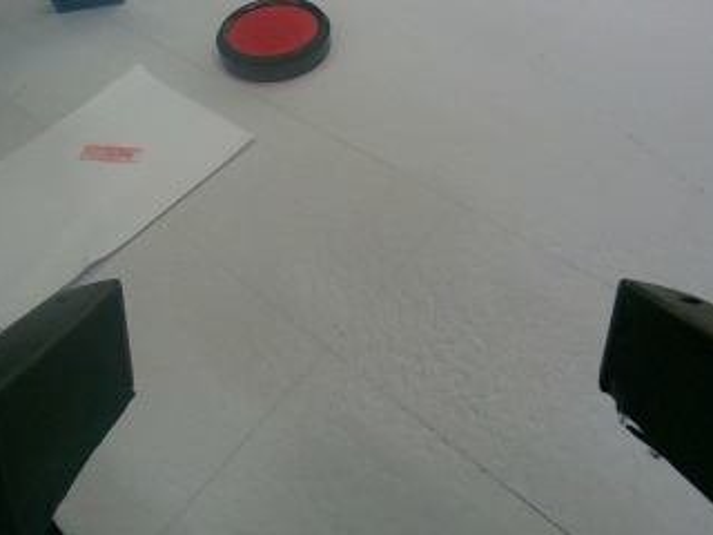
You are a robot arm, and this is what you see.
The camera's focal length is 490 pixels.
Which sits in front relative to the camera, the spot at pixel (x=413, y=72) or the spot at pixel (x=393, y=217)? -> The spot at pixel (x=393, y=217).
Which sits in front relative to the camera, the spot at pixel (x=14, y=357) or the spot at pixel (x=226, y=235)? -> The spot at pixel (x=14, y=357).
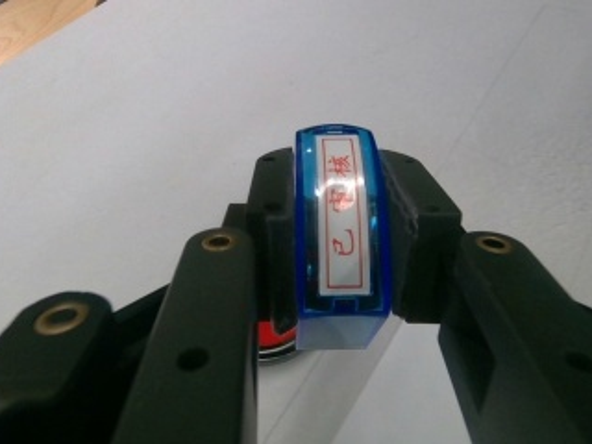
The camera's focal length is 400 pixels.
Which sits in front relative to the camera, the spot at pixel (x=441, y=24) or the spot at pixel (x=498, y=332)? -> The spot at pixel (x=498, y=332).
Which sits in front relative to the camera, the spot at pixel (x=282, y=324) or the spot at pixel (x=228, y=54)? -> The spot at pixel (x=282, y=324).
